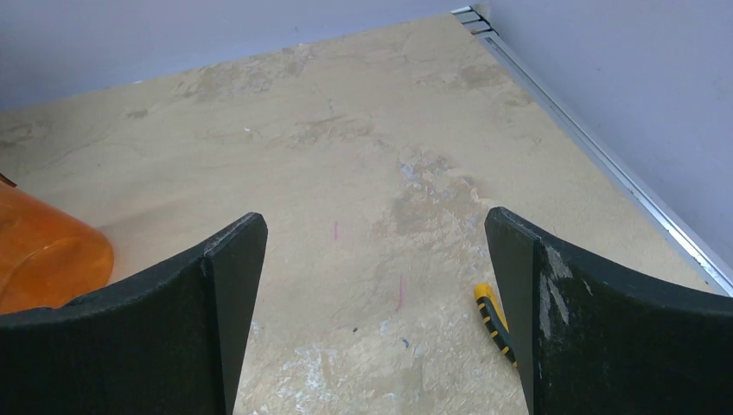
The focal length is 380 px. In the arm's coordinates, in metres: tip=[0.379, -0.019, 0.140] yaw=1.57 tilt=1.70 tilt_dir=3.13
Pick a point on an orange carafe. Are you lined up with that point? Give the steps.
Orange carafe: pixel (57, 257)
Spot straight below the gripper: (383, 405)
Gap right in the picture ≈ -0.225 m
Gap up in the picture ≈ 0.085 m
Picture right, in the arm's axes = (cos(yaw), sin(yaw)) = (cos(1.57), sin(1.57)) = (0.001, 1.000)
Picture up, in the arm's axes = (-sin(yaw), cos(yaw)) = (-1.000, 0.001)
Move = gap right · picture right + gap up · picture up = -0.225 · (0.001, 1.000) + 0.085 · (-1.000, 0.001) = (-0.085, -0.225) m
Target = tip + move = (0.379, -0.019) + (-0.085, -0.225) = (0.294, -0.244) m
Distance to move = √((-0.085)² + (-0.225)²) = 0.241 m
Lined up (within 0.02 m)? 0.241 ≥ 0.02, so no
